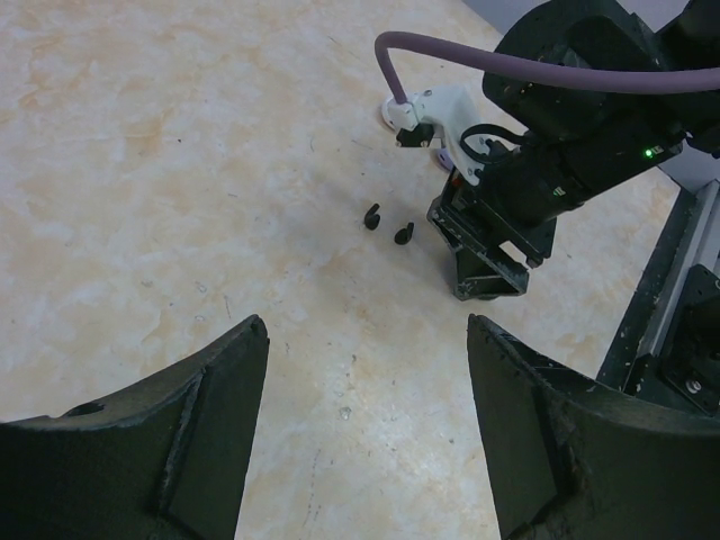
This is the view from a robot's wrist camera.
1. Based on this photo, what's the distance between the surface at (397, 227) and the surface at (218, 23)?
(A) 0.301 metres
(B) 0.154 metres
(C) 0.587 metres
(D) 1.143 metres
A
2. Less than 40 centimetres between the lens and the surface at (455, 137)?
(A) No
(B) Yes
B
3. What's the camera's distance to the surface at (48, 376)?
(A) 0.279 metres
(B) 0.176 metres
A
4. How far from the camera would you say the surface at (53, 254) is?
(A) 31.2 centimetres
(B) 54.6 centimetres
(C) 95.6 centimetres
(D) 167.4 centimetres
A
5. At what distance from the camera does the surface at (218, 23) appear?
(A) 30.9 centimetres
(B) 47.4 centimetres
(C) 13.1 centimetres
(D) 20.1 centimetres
B
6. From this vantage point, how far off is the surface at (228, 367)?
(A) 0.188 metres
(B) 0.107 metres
B
